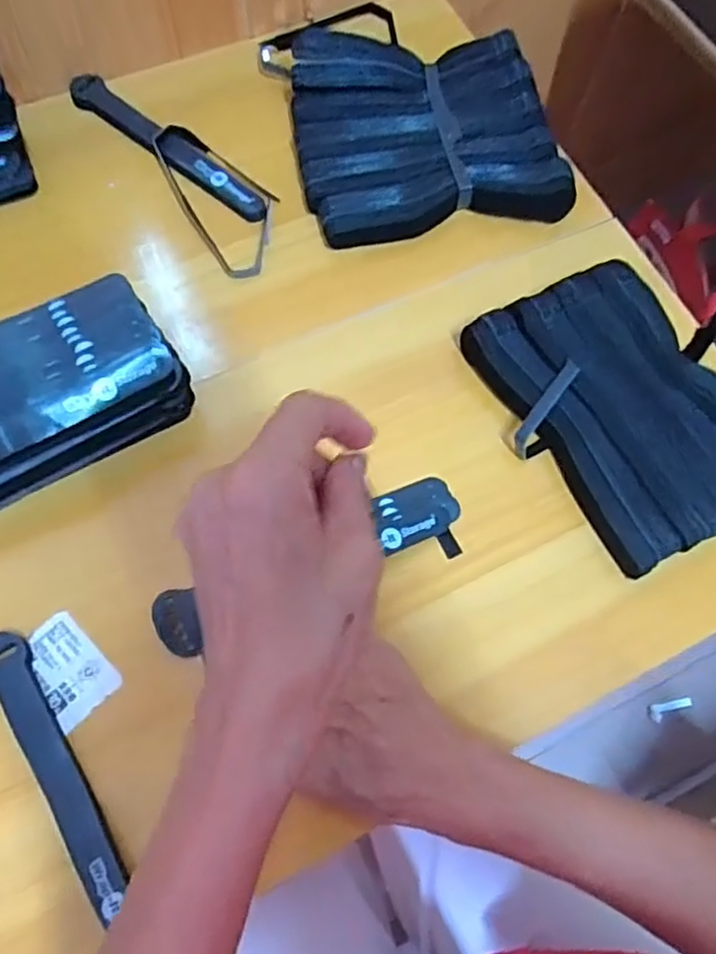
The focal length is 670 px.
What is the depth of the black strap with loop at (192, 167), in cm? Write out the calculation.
Opposite edges: (79, 75), (259, 274)
Actual size ≈ 20.8 cm
Apparent size = √((259 - 79)² + (274 - 75)²) = 268 px
Distance = focal length × actual size / apparent size = 670 × 20.8 / 268 = 52.0 cm
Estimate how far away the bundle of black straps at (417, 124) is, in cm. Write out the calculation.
Opposite edges: (297, 168), (571, 168)
Actual size ≈ 21.5 cm
Apparent size = 571 - 297 = 274 px
Distance = focal length × actual size / apparent size = 670 × 21.5 / 274 = 52.6 cm
